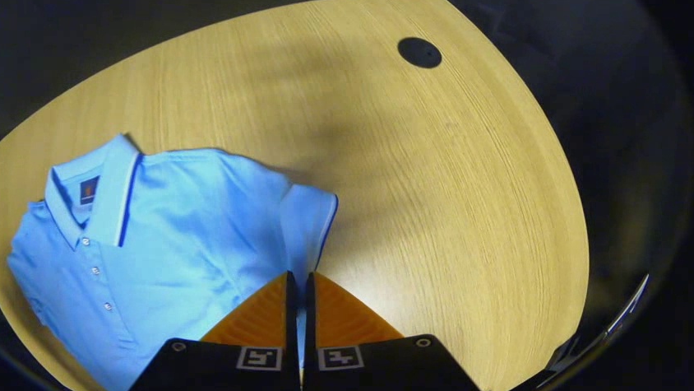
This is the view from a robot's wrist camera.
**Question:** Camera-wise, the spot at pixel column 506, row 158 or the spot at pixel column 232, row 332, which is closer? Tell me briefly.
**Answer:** Going with the spot at pixel column 232, row 332.

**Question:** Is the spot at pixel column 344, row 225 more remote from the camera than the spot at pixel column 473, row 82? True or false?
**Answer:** false

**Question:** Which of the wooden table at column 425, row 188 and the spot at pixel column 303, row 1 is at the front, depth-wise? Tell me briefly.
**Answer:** Closer: the wooden table at column 425, row 188

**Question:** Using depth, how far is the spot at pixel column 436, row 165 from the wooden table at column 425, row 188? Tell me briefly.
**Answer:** My estimate is 1.1 in.

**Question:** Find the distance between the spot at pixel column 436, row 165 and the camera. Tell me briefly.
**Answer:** The camera is 9.4 in from the spot at pixel column 436, row 165.

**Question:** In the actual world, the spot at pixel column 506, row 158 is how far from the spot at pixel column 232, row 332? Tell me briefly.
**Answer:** Roughly 11.6 in in a straight line.

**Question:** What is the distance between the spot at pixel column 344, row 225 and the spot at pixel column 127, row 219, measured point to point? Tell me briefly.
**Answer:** The distance is about 8.3 in.

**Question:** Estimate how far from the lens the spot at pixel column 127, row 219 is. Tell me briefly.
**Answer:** I'd estimate 7.5 in.

